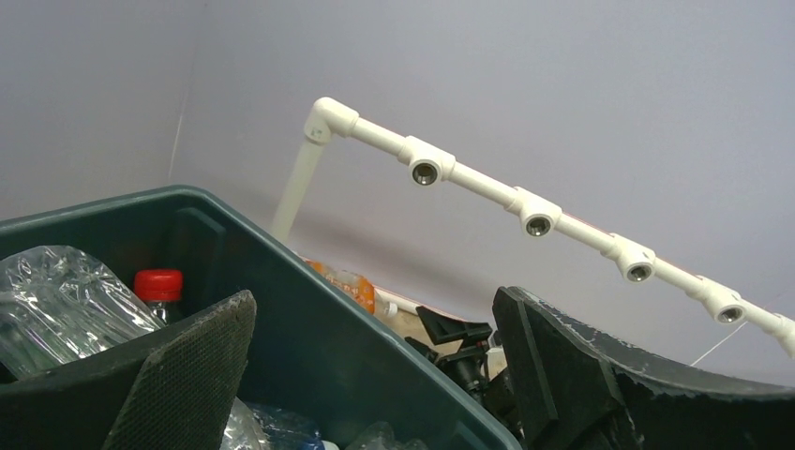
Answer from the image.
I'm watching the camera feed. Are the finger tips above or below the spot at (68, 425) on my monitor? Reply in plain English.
In the image, the finger tips are above the spot at (68, 425).
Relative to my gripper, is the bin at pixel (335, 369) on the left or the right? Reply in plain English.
To bring the tool in line with the bin, nudge it left.
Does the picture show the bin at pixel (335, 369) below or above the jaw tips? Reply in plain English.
The bin at pixel (335, 369) appears below the jaw tips in the picture.
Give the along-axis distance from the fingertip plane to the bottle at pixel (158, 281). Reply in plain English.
To be level with the bottle at pixel (158, 281), the gripper must still advance 9 centimeters.
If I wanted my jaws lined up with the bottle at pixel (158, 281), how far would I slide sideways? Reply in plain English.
Laterally, the bottle at pixel (158, 281) lies away from the gripper tips by 17 centimeters to the left.
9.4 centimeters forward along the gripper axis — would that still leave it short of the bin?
No
